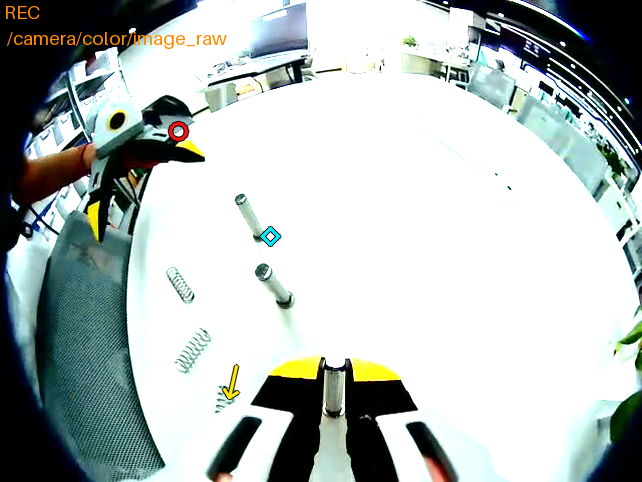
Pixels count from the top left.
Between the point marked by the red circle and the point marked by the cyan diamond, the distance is 1.147 m.
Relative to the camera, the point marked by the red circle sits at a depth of 0.783 m.
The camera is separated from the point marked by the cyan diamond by 0.222 m.
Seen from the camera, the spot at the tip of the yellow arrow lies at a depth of 0.140 m.
